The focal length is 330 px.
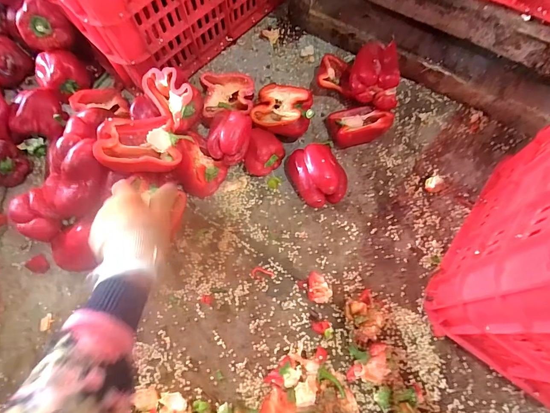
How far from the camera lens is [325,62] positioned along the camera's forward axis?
1.914 feet

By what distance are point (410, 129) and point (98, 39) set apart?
1.772 feet

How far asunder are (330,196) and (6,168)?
0.524 m

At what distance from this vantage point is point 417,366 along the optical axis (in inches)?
18.68

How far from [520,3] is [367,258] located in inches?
16.01

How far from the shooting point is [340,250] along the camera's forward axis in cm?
52.6

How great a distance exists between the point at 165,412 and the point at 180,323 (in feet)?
0.372

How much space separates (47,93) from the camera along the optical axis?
56.0 cm

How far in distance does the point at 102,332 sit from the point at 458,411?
476mm

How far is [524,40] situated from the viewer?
1.480ft

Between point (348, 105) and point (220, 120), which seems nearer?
point (220, 120)

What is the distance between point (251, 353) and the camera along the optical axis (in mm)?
479

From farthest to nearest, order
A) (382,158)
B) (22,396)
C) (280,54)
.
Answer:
(280,54) > (382,158) > (22,396)

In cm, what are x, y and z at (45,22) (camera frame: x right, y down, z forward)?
(-37.9, -30.3, 53.8)

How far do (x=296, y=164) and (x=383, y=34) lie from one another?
30.5 cm

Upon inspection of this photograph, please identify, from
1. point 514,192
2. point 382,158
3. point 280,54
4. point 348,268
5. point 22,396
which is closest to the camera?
point 22,396

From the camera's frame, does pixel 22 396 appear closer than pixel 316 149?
Yes

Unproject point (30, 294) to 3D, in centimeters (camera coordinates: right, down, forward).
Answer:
(-38.1, 13.8, 50.8)

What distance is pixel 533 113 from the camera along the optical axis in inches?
21.27

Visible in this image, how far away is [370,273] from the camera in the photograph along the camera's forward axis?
0.517 metres

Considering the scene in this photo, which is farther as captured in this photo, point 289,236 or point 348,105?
point 348,105

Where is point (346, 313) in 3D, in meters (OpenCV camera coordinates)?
(0.107, 0.159, 0.486)

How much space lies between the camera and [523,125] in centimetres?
55.5
